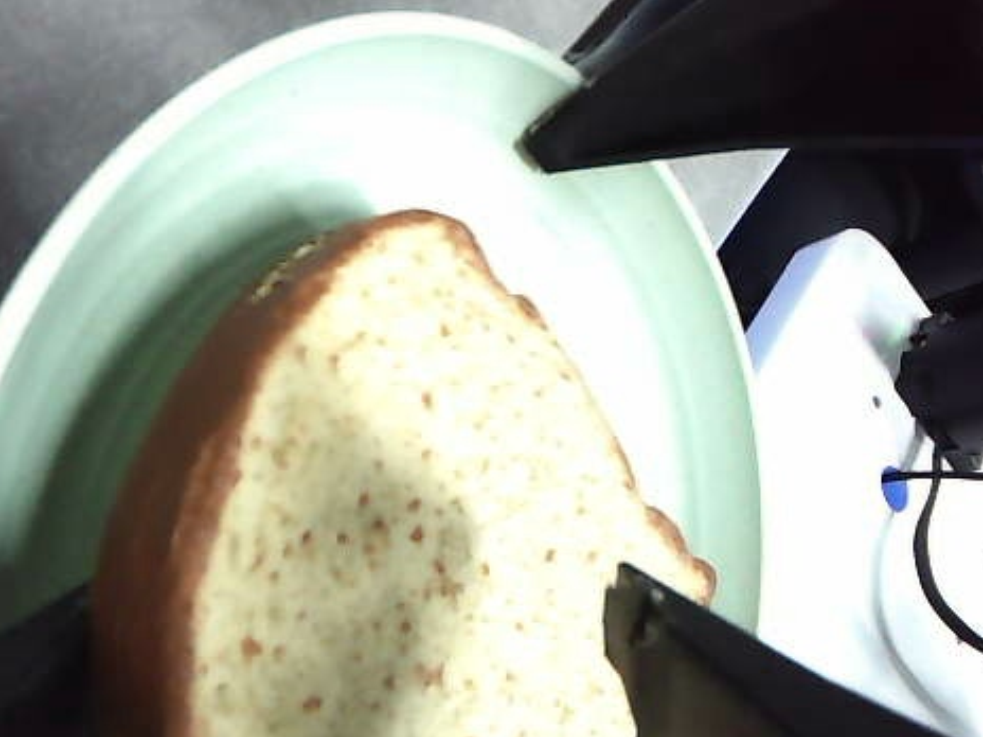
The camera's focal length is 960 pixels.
Query: how far in front of the tool tip is the plate at x=365, y=115, along the approach
Measure in centimetres.
Result: About 5.6 cm
Query: How distant is the bread at x=380, y=513 from the gripper fingertips? Measure in centimetres.
Result: About 1.2 cm
Query: Where does the plate at x=365, y=115 lie vertically with respect to the gripper's line of approach, according to the wrist camera? Measure in centimetres.
Result: Up: 6.0 cm
